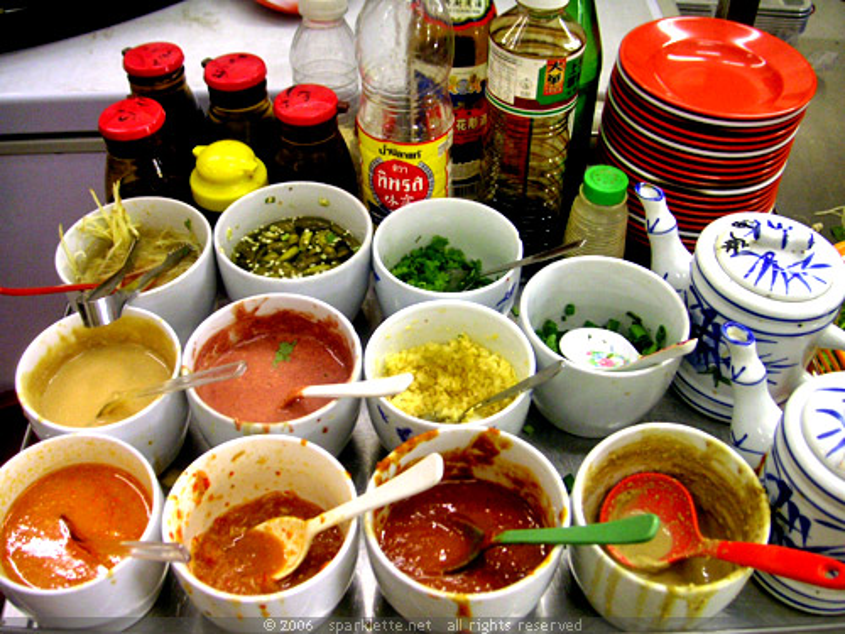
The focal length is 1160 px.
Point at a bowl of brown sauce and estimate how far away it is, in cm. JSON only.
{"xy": [479, 499], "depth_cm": 76.6}
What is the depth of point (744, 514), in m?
0.736
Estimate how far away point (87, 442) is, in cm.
74.2
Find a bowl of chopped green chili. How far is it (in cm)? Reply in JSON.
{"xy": [296, 244], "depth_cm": 90.0}
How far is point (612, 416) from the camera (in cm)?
79.6
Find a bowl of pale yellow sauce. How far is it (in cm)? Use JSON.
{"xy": [98, 376], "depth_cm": 81.9}
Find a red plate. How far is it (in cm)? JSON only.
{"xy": [717, 68], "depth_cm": 90.8}
